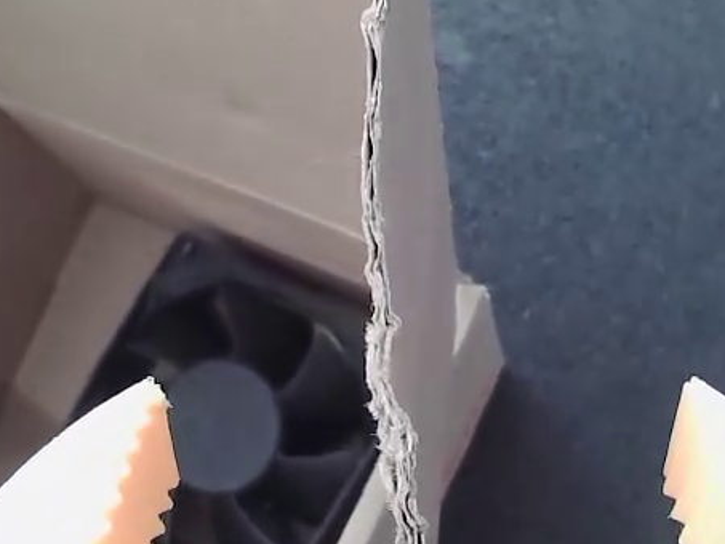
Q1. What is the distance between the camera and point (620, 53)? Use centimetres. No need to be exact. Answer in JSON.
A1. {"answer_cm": 30}

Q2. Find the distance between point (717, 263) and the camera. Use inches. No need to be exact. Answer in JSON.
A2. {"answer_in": 11}

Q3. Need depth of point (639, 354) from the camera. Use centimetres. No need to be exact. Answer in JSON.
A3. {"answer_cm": 27}

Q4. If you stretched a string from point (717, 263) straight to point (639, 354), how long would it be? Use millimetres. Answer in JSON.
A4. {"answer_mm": 41}

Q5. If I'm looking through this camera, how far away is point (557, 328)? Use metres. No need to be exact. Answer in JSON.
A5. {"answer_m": 0.28}

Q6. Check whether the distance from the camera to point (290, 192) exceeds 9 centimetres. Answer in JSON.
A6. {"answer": true}

